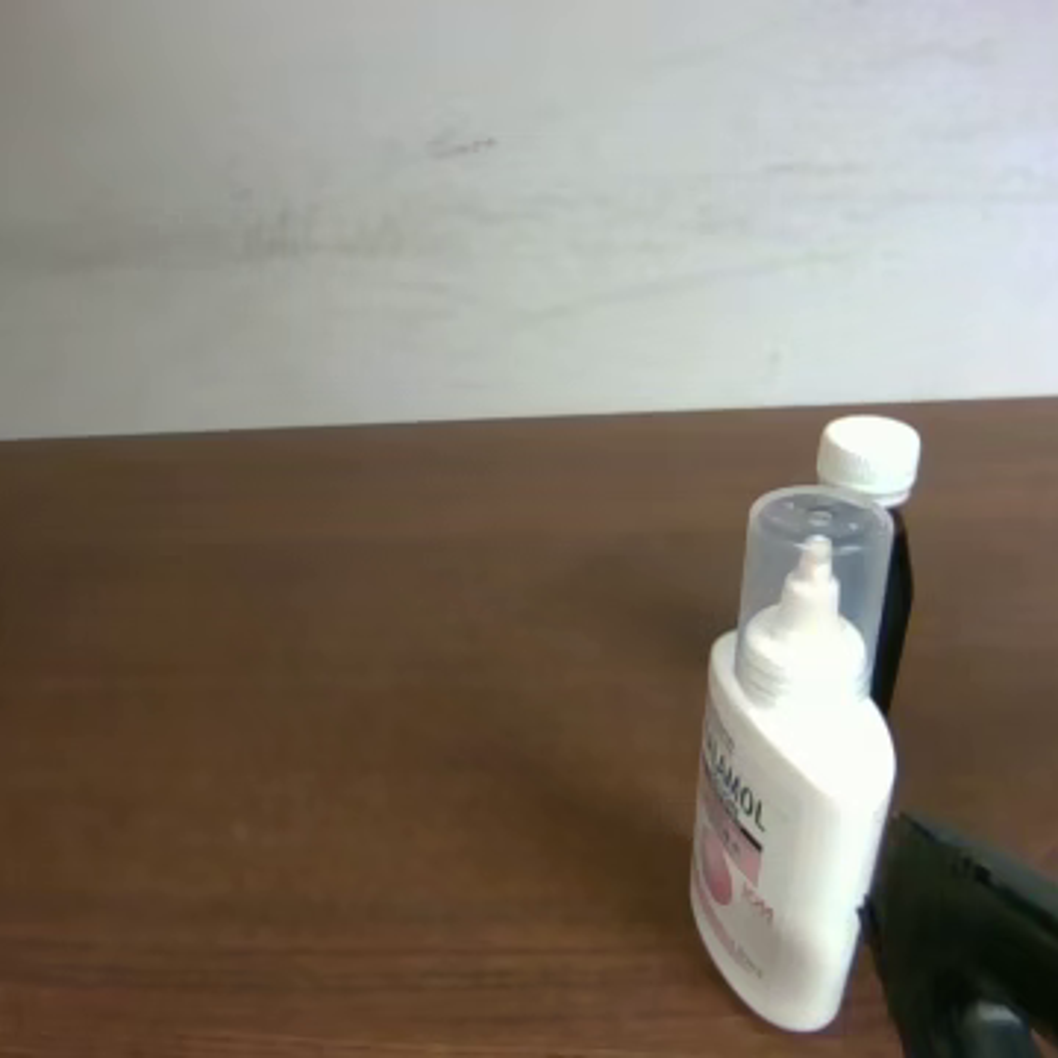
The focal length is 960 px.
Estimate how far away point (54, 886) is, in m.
0.320
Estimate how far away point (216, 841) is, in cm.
33.1
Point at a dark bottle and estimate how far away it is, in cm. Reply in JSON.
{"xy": [871, 445], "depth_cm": 30.4}
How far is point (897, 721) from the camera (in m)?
0.352
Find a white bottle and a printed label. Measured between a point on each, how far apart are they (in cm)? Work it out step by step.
White bottle: at (800, 747), depth ≈ 21.6 cm
Printed label: at (747, 818), depth ≈ 23.2 cm
Difference in the image plane ≈ 2.2 cm
Depth difference = 23.2 - 21.6 = 1.6 cm
Straight-line distance = √(difference in the image plane² + depth difference²) = √(2.2² + 1.6²) = 2.7 cm
